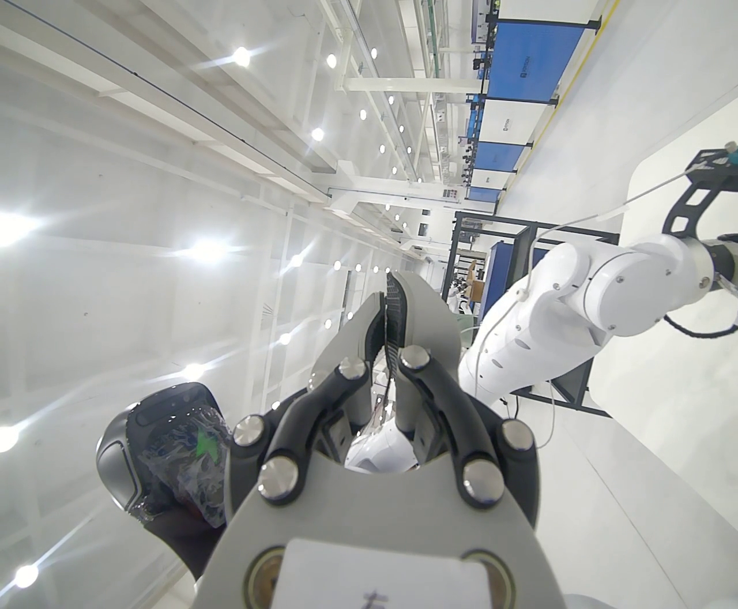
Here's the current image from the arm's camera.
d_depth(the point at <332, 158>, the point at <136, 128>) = 2.27 m.
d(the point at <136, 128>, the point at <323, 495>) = 3.84 m.
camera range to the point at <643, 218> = 0.60 m.
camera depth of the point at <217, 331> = 3.81 m.
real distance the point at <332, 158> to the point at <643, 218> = 4.93 m.
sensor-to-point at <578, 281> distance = 0.25 m.
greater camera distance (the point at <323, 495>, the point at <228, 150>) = The point at <228, 150>.
